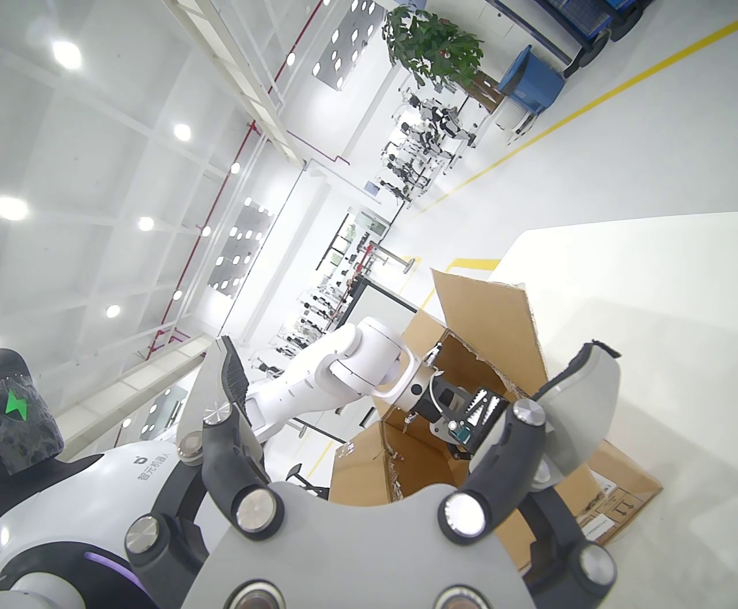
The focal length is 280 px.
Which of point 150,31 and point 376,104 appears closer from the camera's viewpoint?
point 150,31

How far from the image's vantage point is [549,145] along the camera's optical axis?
7.792 feet

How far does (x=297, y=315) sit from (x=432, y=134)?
3.73 m

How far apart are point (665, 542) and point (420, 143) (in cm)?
511.6

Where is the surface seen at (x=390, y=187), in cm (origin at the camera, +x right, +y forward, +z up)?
(17.7, 497.4, 173.4)

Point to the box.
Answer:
(490,323)

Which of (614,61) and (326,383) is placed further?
(614,61)

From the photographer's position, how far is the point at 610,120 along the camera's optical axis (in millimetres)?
1765

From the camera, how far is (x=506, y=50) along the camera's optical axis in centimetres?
309.8

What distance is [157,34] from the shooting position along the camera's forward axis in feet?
7.62

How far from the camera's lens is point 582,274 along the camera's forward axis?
1.683 ft

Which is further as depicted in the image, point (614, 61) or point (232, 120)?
point (232, 120)

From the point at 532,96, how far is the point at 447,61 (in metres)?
1.04

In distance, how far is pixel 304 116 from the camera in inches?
186.79

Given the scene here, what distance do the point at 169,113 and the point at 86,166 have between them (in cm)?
102.5

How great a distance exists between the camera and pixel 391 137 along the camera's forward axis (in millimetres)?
4732

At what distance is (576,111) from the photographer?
225.9cm

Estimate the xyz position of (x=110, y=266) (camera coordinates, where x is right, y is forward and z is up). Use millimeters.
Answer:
(-3215, 3110, 224)
